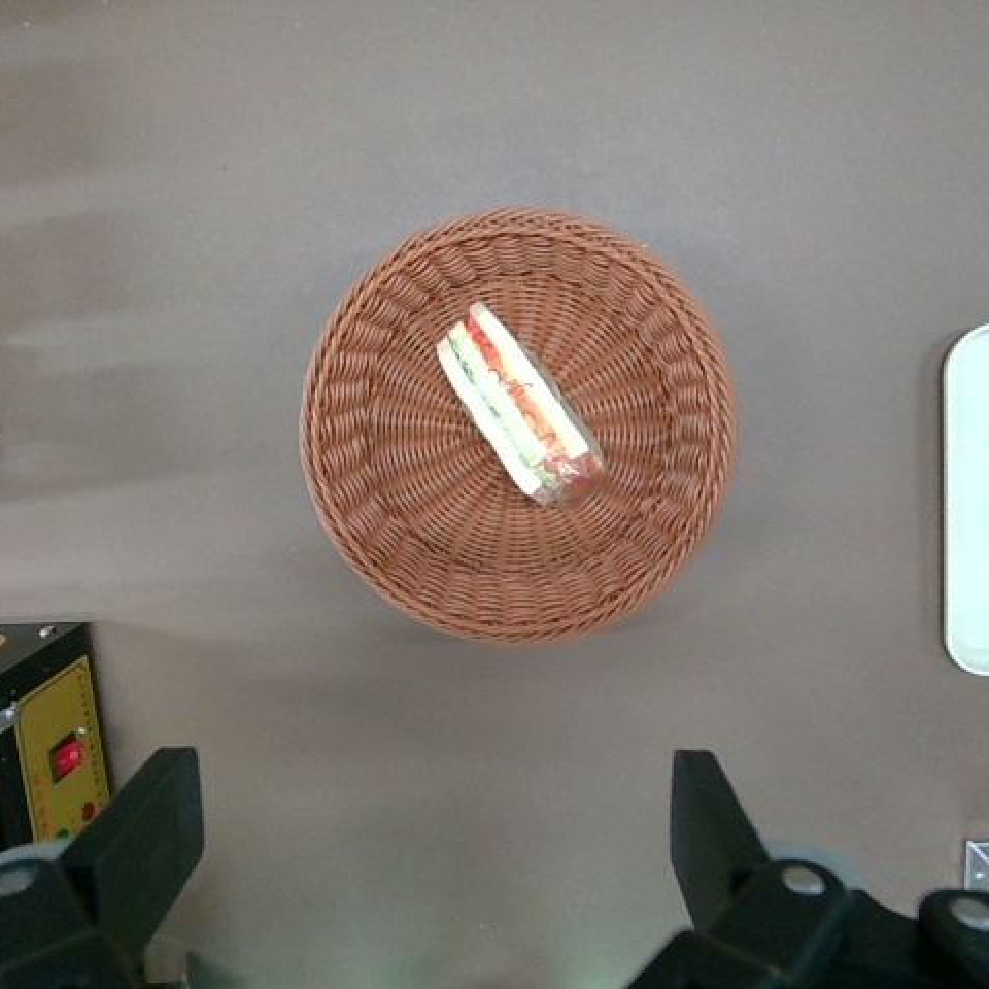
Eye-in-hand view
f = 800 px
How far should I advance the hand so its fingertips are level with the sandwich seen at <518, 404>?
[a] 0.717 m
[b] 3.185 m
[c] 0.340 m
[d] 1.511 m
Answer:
[c] 0.340 m
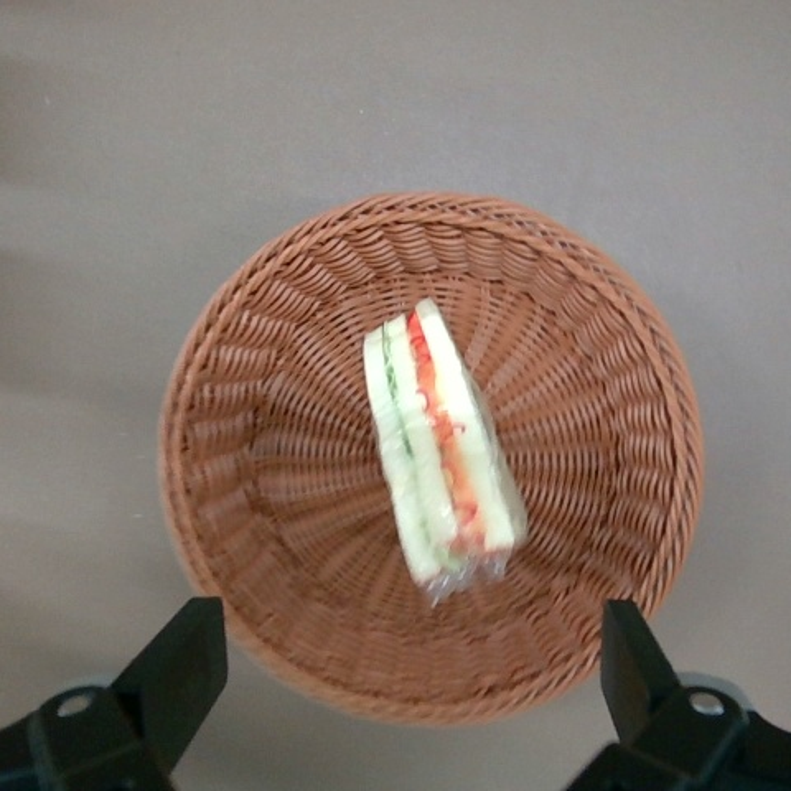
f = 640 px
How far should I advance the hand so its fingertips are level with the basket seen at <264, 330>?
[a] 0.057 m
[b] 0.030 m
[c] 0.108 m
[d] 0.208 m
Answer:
[d] 0.208 m
